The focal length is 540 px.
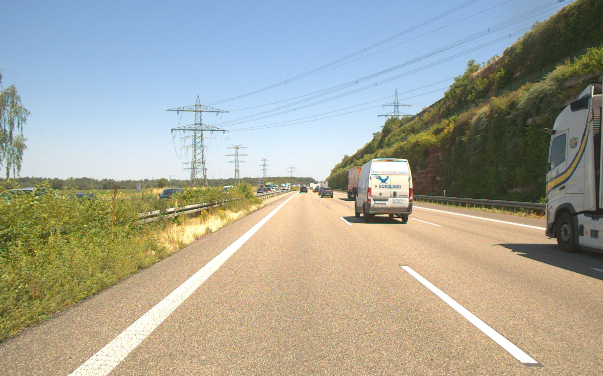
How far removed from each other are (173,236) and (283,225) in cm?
829

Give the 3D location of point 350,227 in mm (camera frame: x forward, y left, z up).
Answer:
(20262, -1821, -1423)

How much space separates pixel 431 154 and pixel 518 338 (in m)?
68.2

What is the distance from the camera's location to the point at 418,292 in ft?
25.8

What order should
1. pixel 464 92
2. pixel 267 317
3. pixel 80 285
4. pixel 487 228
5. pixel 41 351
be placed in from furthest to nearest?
pixel 464 92 > pixel 487 228 > pixel 80 285 > pixel 267 317 > pixel 41 351

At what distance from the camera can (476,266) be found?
34.5ft

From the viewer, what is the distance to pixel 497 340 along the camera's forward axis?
217 inches

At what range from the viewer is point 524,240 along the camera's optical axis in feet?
51.7

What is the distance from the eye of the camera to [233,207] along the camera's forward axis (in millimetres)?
29061

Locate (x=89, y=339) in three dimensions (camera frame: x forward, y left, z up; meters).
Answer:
(5.38, 2.08, -1.42)

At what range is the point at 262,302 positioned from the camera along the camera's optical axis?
7.20m

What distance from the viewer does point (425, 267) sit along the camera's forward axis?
10364mm

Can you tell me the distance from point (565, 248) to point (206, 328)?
36.7 ft

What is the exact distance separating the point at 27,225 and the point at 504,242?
40.0ft

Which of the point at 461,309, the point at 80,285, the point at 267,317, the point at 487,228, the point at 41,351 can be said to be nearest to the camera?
the point at 41,351

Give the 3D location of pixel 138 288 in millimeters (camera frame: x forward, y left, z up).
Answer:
(8064, 2408, -1409)

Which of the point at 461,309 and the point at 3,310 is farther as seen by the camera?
the point at 461,309

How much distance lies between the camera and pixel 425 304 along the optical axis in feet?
23.2

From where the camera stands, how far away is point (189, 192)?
76.3ft

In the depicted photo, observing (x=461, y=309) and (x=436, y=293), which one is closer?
(x=461, y=309)

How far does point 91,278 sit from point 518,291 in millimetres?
6149

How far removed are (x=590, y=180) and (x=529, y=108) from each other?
96.4 ft

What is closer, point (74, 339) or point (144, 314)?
point (74, 339)
